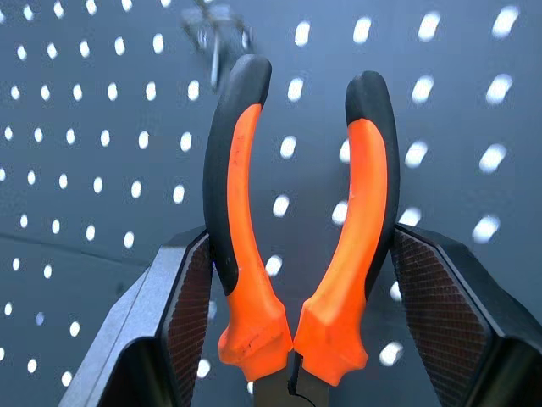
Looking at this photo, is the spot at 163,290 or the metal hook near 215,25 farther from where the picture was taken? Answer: metal hook near 215,25
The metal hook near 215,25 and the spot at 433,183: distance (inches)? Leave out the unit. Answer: 4.4
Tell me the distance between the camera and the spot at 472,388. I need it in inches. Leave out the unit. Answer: 2.4
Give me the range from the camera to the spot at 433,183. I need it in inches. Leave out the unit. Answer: 4.8
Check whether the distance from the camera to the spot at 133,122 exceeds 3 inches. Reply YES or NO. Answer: YES
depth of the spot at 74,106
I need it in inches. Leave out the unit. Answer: 6.7
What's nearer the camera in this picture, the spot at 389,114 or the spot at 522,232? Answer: spot at 389,114
